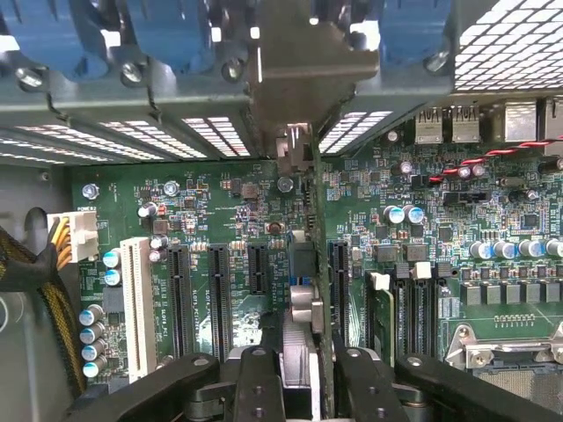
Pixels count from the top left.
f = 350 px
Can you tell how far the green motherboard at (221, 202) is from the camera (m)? 0.18 m.
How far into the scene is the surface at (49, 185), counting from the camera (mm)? 170 mm.
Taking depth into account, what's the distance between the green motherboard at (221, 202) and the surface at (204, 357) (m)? 0.09 m.
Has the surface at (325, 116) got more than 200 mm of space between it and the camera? No.
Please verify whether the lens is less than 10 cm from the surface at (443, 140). No.
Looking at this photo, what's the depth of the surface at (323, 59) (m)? 0.06 m.
